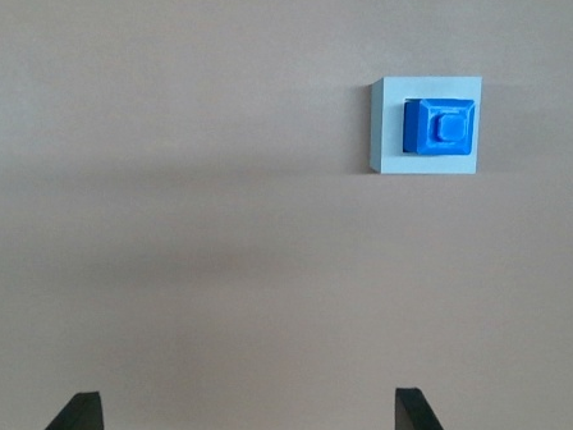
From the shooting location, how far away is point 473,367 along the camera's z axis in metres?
0.587

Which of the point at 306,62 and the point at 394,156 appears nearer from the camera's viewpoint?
the point at 394,156

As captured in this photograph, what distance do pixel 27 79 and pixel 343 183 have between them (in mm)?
370

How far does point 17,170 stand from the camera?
0.561 m

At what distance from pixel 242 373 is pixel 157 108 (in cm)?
32.6

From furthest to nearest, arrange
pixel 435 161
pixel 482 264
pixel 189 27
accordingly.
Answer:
pixel 482 264
pixel 189 27
pixel 435 161

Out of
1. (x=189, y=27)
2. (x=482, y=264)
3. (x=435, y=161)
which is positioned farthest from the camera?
(x=482, y=264)

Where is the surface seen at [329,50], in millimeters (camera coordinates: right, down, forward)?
(46, -177, 529)

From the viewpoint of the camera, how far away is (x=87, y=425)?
0.424ft

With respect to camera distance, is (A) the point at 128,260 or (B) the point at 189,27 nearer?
(B) the point at 189,27

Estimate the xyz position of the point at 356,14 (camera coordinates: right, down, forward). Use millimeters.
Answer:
(74, -213, 522)

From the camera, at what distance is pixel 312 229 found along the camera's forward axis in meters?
0.563

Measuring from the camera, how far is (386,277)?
0.570 metres

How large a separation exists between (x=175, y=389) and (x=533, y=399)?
17.13 inches

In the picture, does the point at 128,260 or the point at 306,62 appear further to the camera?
the point at 128,260

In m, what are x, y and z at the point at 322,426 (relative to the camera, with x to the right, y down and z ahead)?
(0.045, 0.261, 0.605)

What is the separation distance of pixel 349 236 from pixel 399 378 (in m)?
0.186

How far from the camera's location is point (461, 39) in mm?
524

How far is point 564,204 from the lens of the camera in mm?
550

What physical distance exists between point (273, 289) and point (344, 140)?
0.625 feet

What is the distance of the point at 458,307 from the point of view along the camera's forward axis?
1.884 feet

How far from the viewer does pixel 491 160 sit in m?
0.544

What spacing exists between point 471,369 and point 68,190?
518mm
